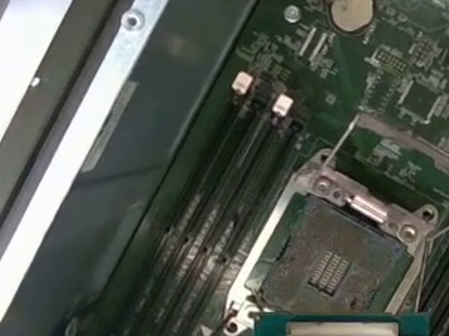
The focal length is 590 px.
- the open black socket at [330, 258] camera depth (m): 0.28
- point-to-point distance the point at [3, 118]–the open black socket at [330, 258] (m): 0.19
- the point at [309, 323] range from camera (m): 0.15
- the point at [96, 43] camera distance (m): 0.14
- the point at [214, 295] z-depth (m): 0.29
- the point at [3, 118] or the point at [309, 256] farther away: point at [3, 118]
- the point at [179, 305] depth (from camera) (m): 0.29
